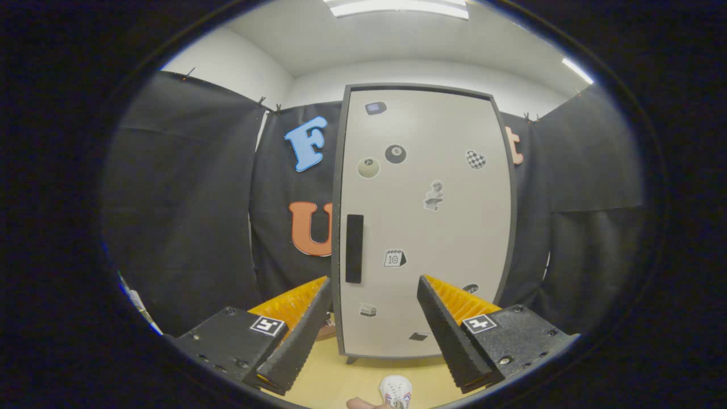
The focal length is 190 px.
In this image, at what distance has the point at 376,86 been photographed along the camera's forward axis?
34.1 cm

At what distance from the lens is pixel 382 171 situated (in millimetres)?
354

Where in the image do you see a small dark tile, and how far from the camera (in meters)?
[375,108], 0.353 meters

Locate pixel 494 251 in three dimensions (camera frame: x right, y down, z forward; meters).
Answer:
(0.256, 0.093, 0.311)

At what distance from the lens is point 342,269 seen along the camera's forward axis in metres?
0.370

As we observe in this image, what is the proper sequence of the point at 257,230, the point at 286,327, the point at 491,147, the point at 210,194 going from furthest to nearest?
the point at 257,230
the point at 210,194
the point at 491,147
the point at 286,327

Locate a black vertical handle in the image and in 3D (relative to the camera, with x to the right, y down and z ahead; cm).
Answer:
(354, 248), at (-3.1, 8.4, 36.3)

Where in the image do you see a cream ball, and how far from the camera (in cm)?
[368, 167], 35.9 cm

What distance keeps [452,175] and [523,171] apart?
35.75 inches

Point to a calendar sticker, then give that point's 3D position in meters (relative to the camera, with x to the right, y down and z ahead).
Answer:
(395, 258), at (0.049, 0.105, 0.350)

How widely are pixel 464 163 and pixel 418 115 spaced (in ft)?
0.495

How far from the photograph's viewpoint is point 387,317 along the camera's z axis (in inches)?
13.99

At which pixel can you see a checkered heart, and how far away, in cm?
[476,159], 31.9 cm

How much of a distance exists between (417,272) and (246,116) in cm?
125.5

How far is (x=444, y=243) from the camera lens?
0.333 metres

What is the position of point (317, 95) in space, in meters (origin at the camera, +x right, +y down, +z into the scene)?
(-0.463, -1.188, 1.304)

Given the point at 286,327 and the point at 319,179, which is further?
the point at 319,179

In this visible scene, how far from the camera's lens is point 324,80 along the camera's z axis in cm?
133.9

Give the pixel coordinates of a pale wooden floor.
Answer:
(335, 380)

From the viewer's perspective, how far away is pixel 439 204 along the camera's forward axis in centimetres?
33.5

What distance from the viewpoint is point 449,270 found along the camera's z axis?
13.01 inches

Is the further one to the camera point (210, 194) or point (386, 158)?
point (210, 194)

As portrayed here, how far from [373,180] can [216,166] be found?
896 mm
